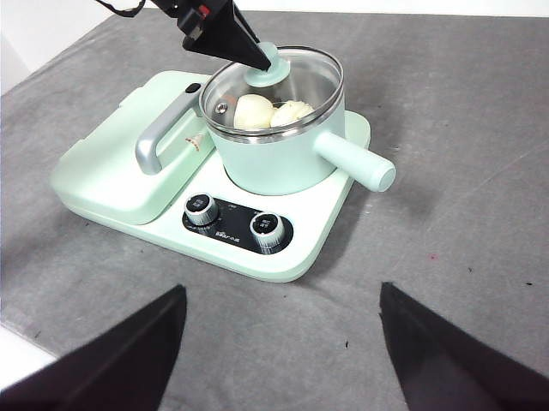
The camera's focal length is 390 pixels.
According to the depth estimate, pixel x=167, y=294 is 113 mm from the camera.
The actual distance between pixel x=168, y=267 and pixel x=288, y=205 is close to 167 mm.
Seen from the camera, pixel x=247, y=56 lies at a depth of 370 mm.
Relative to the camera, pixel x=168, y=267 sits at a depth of 466 mm.
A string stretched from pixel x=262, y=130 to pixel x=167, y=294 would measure 272 mm.
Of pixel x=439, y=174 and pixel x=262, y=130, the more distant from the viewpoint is pixel x=439, y=174.
